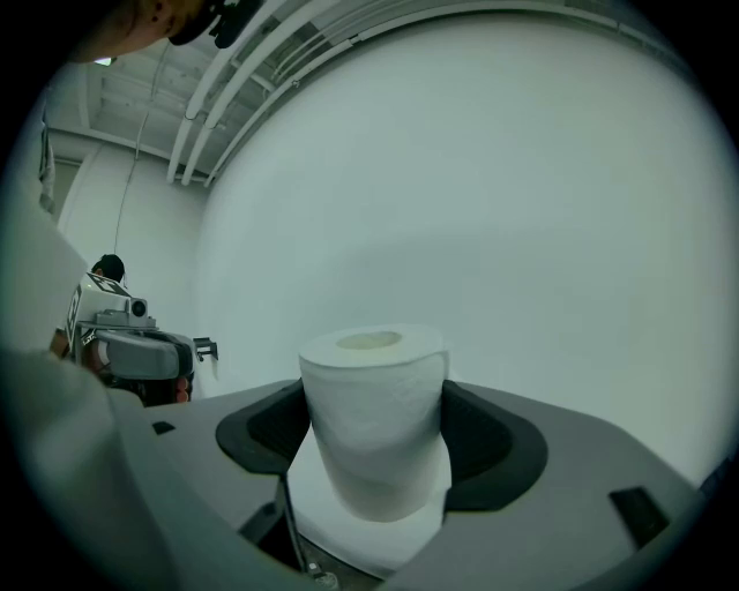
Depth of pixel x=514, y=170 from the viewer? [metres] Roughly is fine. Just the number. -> 0.21
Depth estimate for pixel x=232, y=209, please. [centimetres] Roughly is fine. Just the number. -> 76
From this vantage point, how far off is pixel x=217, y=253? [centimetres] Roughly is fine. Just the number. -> 80
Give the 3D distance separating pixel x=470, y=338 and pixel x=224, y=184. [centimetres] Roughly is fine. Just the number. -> 179
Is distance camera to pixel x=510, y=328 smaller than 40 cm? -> yes
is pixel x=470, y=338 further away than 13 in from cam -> no
